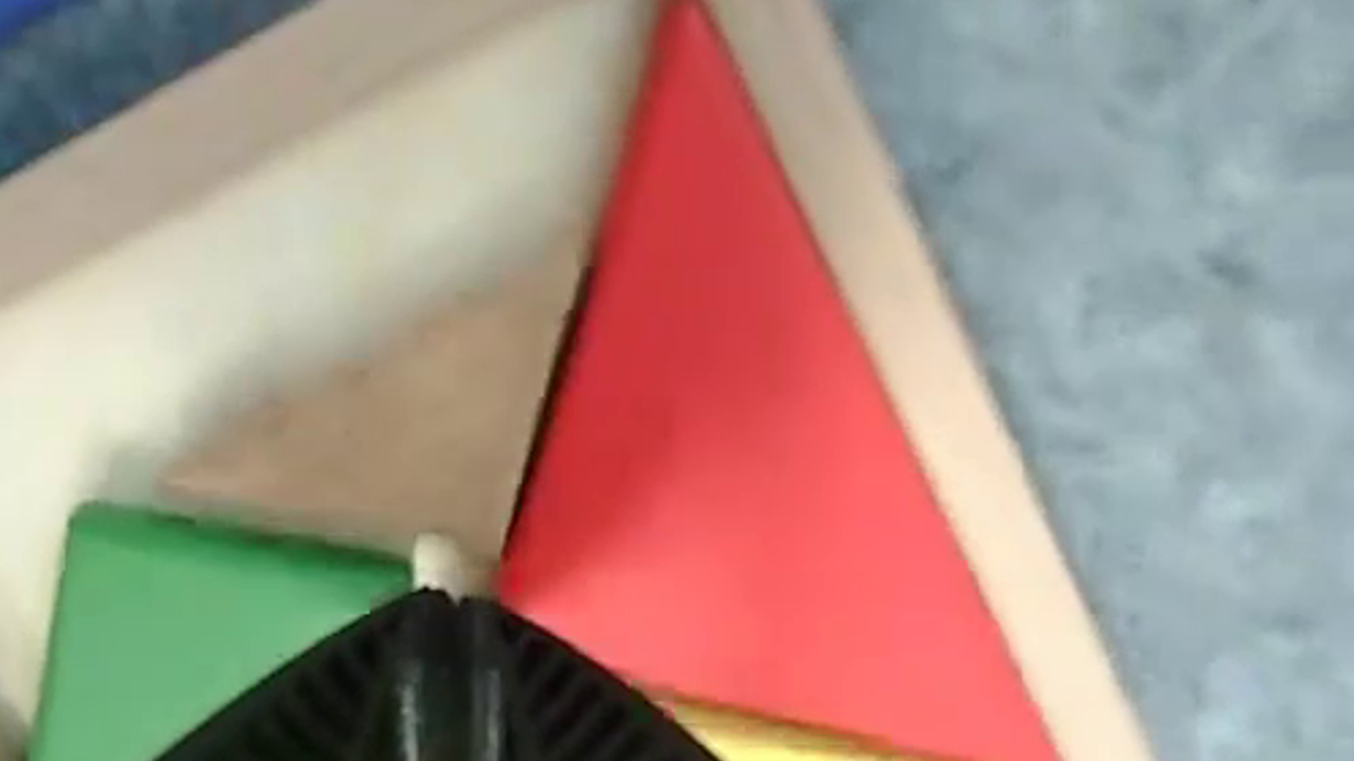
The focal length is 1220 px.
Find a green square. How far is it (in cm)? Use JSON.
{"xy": [178, 612], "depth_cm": 12.4}
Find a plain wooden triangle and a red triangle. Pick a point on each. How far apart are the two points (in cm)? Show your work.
Plain wooden triangle: pixel (401, 444), depth ~ 12.4 cm
Red triangle: pixel (732, 531), depth ~ 12.9 cm
Offset in the image plane ~ 3.6 cm
Depth offset = 12.9 - 12.4 = 0.5 cm
Distance = sqrt(offset in the image plane**2 + depth offset**2) = sqrt(3.6**2 + 0.5**2) = 3.6 cm
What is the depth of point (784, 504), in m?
0.128
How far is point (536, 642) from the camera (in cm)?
11.2
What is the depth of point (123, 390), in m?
0.126
